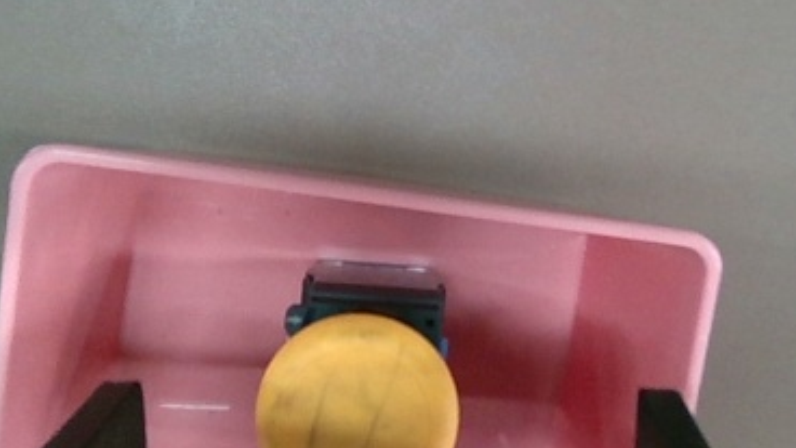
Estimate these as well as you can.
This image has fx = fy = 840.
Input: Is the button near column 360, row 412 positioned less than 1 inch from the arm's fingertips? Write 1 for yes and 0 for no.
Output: 1
